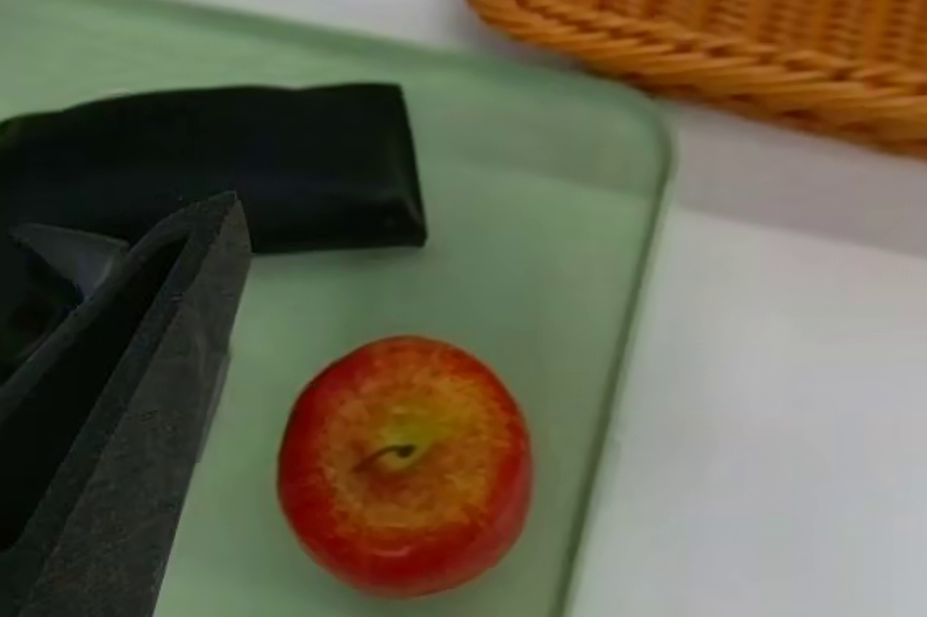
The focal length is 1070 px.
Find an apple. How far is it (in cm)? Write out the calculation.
Position in the image: (407, 468)
Opposite edges: (404, 337), (404, 596)
Span in pixels = 596 - 337 = 259 px
True span ≈ 7.5 cm
Depth = focal length * true span / span in pixels = 1070 * 7.5 / 259 = 31.0 cm
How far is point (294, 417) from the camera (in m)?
0.316
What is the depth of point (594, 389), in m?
0.383
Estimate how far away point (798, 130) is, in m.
0.418
